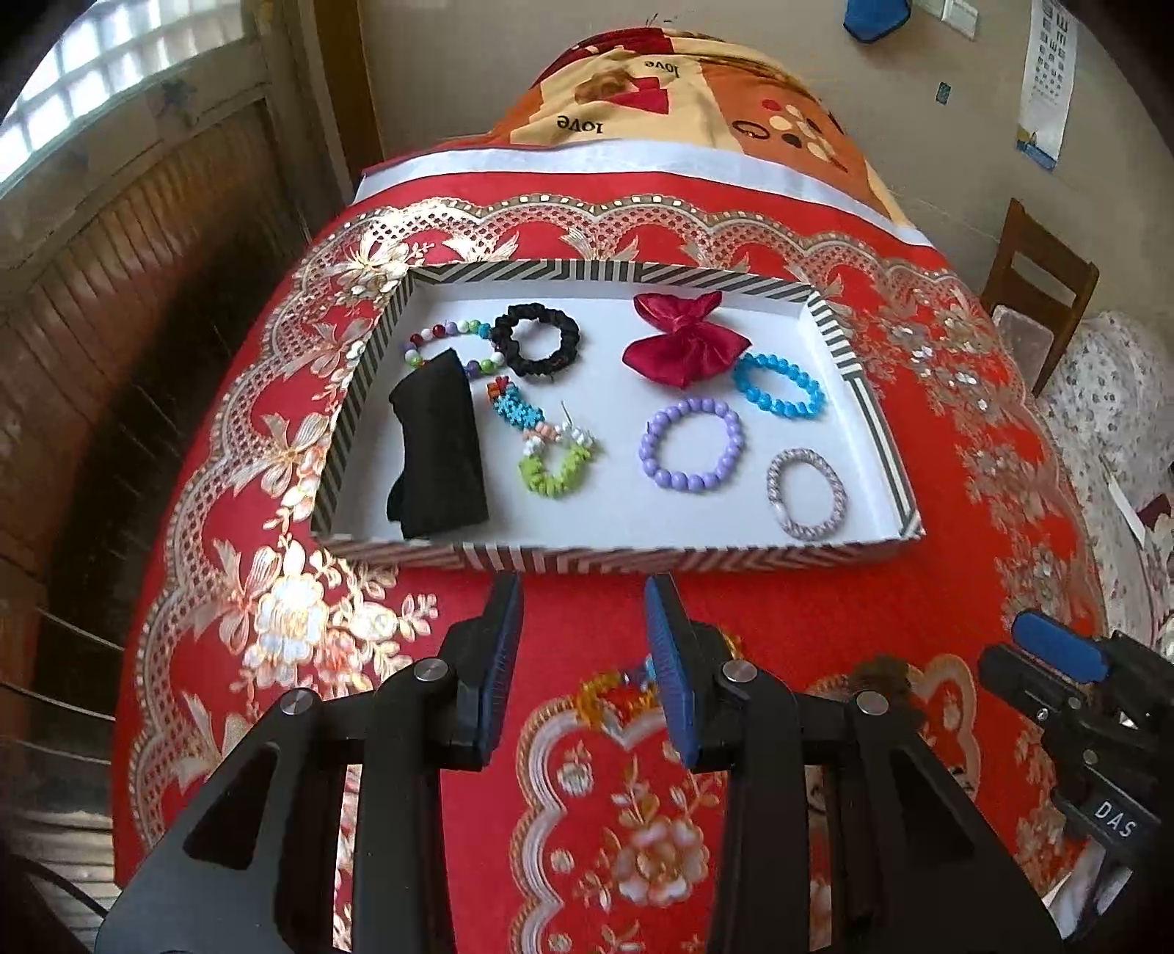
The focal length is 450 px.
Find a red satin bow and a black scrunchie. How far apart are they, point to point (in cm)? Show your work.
Red satin bow: pixel (695, 349), depth ≈ 27.9 cm
Black scrunchie: pixel (519, 312), depth ≈ 30.4 cm
Difference in the image plane ≈ 12.2 cm
Depth difference = 30.4 − 27.9 = 2.5 cm
Straight-line distance = √(difference in the image plane² + depth difference²) = √(12.2² + 2.5²) = 12.5 cm
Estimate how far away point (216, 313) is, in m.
0.386
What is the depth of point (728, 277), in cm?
31.6
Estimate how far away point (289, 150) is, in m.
0.419
